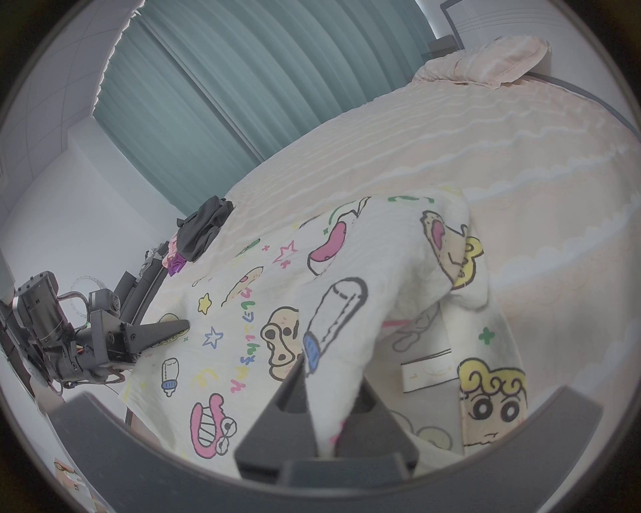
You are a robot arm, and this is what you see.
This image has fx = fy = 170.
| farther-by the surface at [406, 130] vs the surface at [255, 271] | 92 mm |
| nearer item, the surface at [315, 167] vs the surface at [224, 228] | the surface at [315, 167] |
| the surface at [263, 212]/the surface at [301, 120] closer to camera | the surface at [263, 212] |
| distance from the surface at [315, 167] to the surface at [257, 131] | 1341 mm |
